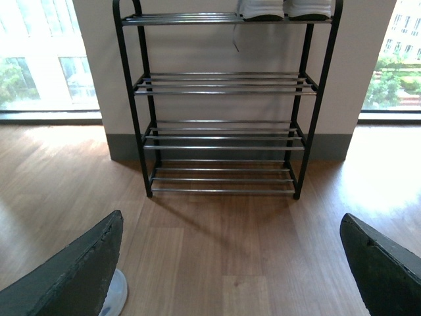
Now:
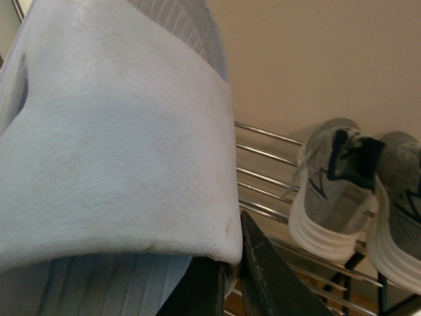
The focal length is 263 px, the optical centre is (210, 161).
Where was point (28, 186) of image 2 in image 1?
out of view
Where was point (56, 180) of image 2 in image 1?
out of view
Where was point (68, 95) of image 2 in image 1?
out of view
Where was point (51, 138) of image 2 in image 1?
out of view
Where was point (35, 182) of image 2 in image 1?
out of view
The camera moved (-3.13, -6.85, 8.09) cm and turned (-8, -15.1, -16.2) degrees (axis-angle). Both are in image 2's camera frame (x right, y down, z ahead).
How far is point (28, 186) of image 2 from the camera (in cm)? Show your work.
Same point in image 1: out of view, so can't triangulate
Depth by eye: about 6.0 cm
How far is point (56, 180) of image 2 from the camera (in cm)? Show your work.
Same point in image 1: out of view, so can't triangulate
Depth by eye: about 5.9 cm
